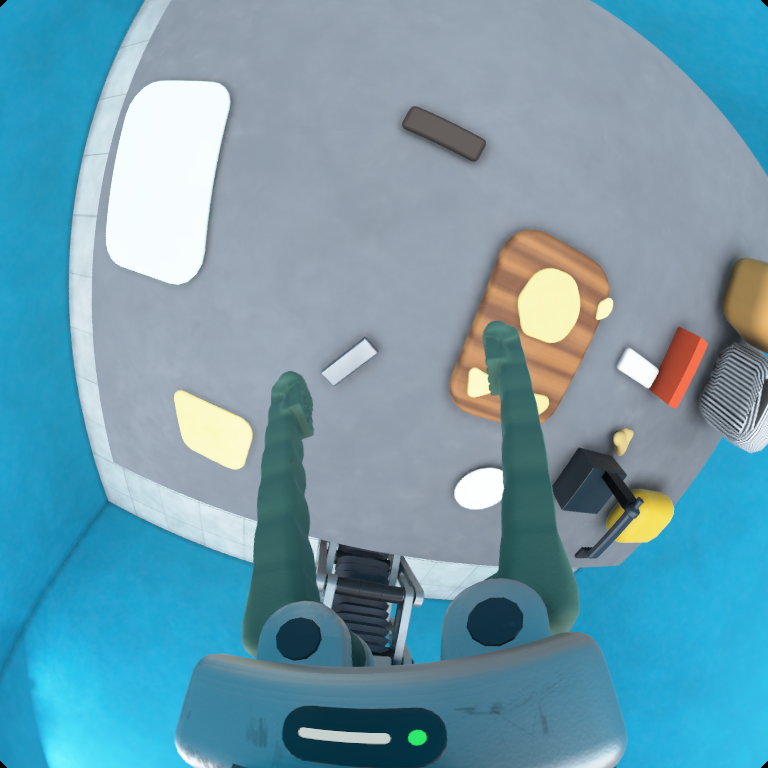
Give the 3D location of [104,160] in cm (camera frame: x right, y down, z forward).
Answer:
(-125.7, -100.5, 81.1)

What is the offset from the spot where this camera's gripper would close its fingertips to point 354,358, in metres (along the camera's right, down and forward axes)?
(-0.044, -0.023, 0.246)

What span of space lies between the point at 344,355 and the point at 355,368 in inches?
0.90

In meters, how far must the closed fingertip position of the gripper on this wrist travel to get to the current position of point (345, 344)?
0.258

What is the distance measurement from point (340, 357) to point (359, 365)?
1.06 inches

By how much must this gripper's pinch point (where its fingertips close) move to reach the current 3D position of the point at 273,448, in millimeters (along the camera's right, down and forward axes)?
(-46, 34, -59)

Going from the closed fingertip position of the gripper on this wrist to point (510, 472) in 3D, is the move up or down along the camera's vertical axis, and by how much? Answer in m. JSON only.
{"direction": "down", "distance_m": 0.032}

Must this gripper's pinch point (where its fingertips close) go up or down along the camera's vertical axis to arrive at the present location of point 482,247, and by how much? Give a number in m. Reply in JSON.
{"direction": "up", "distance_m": 0.158}

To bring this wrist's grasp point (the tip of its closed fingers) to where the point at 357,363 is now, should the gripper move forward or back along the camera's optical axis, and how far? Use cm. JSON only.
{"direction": "forward", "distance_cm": 24.8}

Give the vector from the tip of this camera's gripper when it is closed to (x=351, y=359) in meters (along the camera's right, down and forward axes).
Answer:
(-0.048, -0.022, 0.246)

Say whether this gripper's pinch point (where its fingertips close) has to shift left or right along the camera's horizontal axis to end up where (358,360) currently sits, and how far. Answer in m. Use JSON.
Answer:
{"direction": "left", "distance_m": 0.039}

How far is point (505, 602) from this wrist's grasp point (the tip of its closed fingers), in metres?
0.139

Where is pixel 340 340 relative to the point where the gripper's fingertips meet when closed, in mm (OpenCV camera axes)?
(-62, -47, 246)

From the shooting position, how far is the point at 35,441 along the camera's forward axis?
98.1 centimetres

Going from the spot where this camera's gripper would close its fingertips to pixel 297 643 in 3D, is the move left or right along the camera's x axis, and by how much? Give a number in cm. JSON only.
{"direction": "left", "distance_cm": 2.1}

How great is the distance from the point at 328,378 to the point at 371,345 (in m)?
0.075

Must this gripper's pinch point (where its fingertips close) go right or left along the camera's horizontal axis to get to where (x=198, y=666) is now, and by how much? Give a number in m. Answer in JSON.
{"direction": "left", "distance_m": 0.033}

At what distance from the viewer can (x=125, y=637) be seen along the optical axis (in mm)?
1014

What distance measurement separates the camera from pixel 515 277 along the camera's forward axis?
1.178 ft

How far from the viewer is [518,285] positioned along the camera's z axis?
1.191 ft
